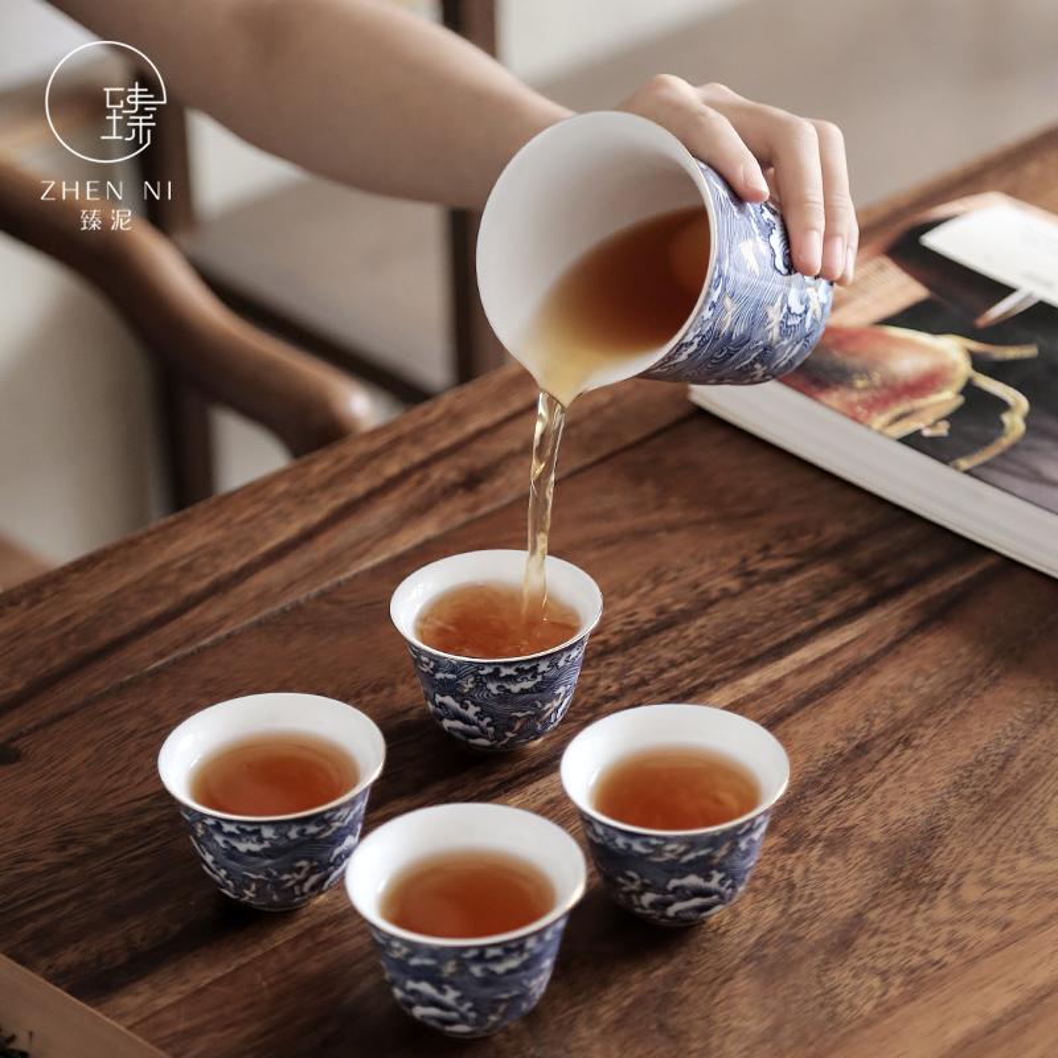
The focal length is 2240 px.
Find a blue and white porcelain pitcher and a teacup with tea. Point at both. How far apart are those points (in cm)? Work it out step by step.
Blue and white porcelain pitcher: pixel (628, 193), depth ~ 75.7 cm
Teacup with tea: pixel (467, 910), depth ~ 62.5 cm
Offset across the image ~ 22.5 cm
Depth offset = 75.7 - 62.5 = 13.2 cm
Total distance = sqrt(offset across the image**2 + depth offset**2) = sqrt(22.5**2 + 13.2**2) = 26.1 cm
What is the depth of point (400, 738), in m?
0.732
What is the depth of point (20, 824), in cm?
70.4
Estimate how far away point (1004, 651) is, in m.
0.767
